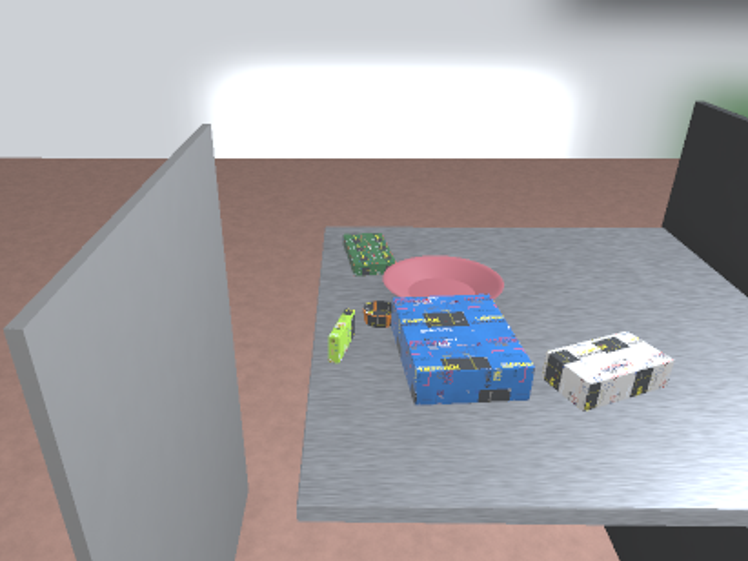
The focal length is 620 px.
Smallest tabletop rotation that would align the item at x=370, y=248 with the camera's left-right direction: 80°
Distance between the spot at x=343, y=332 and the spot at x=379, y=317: 116 mm
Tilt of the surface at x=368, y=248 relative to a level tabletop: 0°
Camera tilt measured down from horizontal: 26°
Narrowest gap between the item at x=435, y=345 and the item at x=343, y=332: 68 mm
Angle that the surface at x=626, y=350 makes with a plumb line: 90°
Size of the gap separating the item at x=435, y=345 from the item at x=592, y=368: 39 mm
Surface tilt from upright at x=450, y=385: 0°
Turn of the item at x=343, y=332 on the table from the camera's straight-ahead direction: 13°
